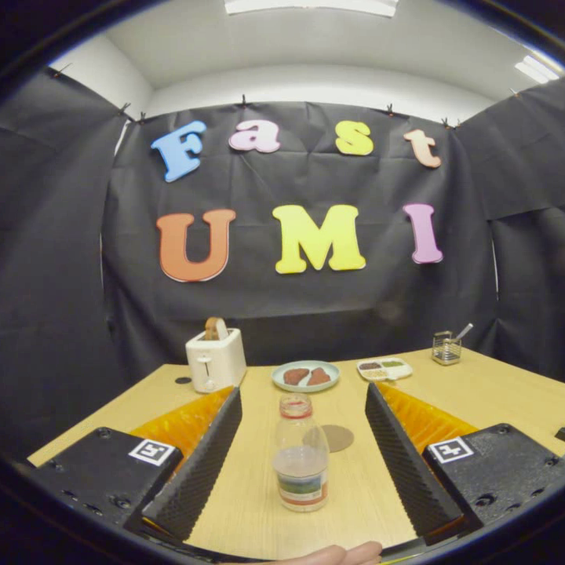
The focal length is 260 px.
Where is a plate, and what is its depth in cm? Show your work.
Location: (310, 366)
Edge pixels: (271, 376), (338, 376)
Apparent size = 338 − 271 = 67 px
Physical size ≈ 19.5 cm
Depth = focal length × physical size ÷ apparent size = 260 × 19.5 ÷ 67 = 75.7 cm
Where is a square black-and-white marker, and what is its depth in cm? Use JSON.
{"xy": [153, 450], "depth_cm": 6.2}
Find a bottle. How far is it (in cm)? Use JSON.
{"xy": [299, 453], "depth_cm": 21.2}
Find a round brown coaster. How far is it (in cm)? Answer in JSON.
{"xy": [337, 434], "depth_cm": 40.5}
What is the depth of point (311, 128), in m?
0.952
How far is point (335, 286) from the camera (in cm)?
93.2
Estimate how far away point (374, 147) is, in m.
0.985
